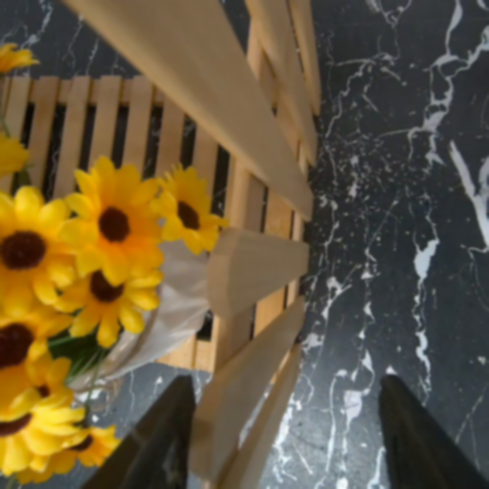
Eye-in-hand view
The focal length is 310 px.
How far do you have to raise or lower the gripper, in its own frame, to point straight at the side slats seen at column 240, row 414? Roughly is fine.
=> down 1 centimeter
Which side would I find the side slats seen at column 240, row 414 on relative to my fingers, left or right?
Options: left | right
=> left
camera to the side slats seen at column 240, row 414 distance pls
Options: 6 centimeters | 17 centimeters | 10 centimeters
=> 10 centimeters
